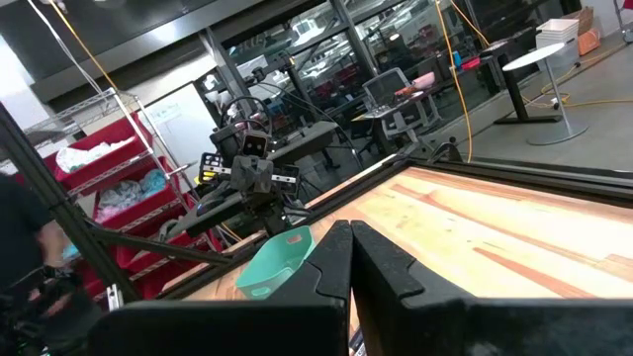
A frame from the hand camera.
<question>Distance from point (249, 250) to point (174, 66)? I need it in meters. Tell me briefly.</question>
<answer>The real-world distance between point (174, 66) and point (249, 250) is approximately 2.725 m.</answer>
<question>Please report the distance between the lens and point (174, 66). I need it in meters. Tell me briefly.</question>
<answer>The depth of point (174, 66) is 2.903 m.</answer>
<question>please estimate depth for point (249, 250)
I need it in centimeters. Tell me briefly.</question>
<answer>From the lens, point (249, 250) is about 74.9 cm away.</answer>
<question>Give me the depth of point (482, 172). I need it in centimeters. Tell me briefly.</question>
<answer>From where the picture was taken, point (482, 172) is about 56.6 cm away.</answer>
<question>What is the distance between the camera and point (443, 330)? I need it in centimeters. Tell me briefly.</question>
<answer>Looking through the camera, point (443, 330) is about 4.3 cm away.</answer>
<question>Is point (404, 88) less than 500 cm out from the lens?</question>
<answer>yes</answer>
